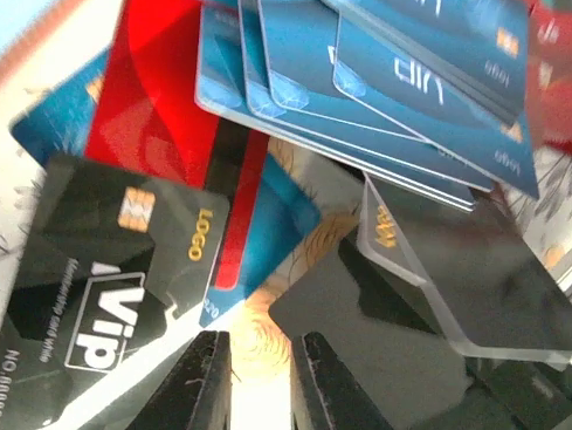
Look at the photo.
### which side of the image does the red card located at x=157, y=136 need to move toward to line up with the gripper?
right

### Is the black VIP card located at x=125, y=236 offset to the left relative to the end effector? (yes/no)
yes

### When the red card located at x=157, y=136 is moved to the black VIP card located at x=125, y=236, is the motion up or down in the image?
down

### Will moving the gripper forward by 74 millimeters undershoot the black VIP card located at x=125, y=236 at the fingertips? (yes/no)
no

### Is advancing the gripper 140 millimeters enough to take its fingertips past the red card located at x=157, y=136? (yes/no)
yes

